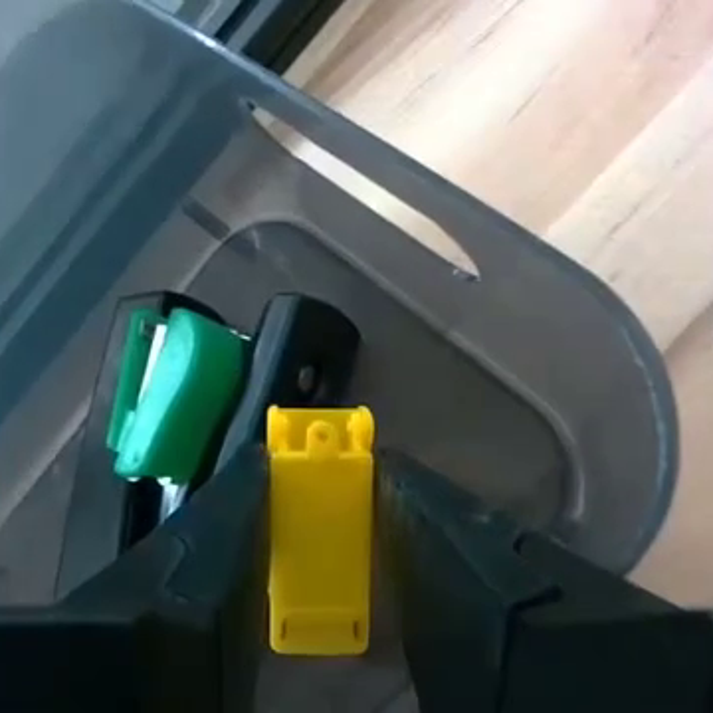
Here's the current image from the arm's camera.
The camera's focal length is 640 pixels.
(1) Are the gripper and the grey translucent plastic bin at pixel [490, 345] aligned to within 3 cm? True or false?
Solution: false
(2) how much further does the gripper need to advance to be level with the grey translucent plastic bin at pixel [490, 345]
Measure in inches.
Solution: 2.0 in
